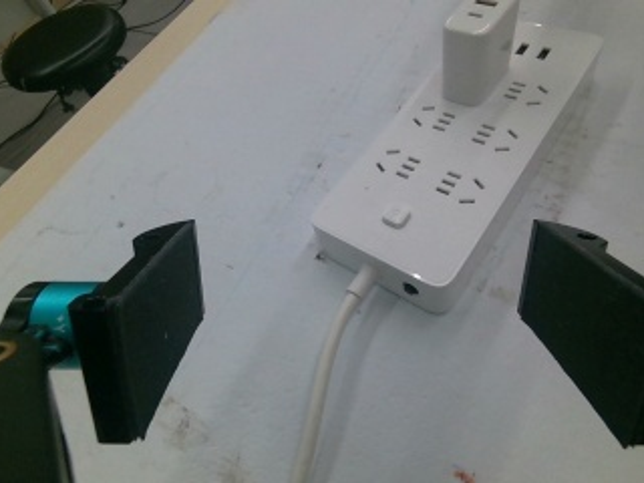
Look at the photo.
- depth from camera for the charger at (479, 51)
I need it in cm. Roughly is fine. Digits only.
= 24
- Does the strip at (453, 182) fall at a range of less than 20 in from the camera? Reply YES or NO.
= YES
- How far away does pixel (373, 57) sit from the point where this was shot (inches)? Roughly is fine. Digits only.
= 14
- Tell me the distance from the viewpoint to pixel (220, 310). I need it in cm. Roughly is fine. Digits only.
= 26
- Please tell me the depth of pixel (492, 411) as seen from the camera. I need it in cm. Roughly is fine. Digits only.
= 20
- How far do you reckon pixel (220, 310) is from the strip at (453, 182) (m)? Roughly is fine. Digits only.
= 0.15
